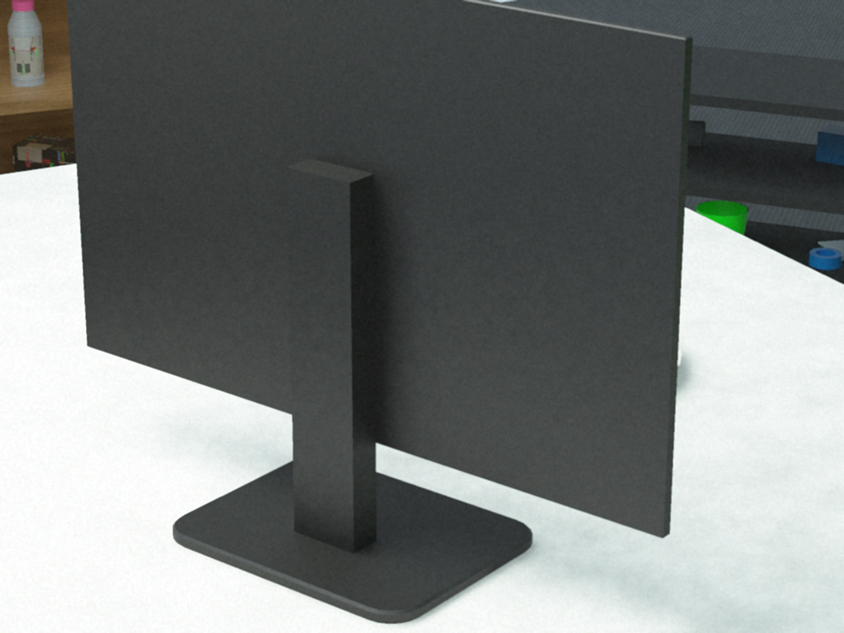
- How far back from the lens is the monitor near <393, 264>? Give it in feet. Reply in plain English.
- The depth is 4.9 feet.
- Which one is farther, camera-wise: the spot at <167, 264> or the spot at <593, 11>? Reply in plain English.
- The spot at <593, 11> is deeper.
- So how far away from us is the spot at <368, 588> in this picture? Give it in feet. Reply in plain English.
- About 4.9 feet from the camera.
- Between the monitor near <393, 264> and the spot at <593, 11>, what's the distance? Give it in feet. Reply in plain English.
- My estimate is 18.7 feet.
